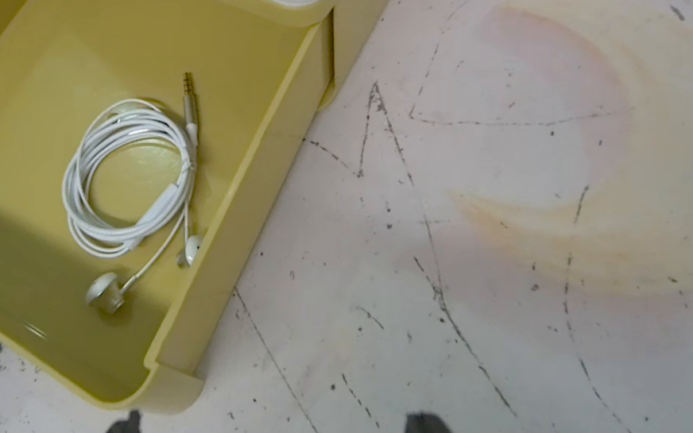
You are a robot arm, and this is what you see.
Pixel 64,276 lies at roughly 233 mm from the camera.
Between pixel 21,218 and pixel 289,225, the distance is 132 mm.
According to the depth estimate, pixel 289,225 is 245 mm from the camera.
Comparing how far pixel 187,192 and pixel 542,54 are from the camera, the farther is pixel 542,54.
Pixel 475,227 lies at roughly 245 mm from the camera.
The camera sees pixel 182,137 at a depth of 244 mm.
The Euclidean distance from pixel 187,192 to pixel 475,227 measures 129 mm.
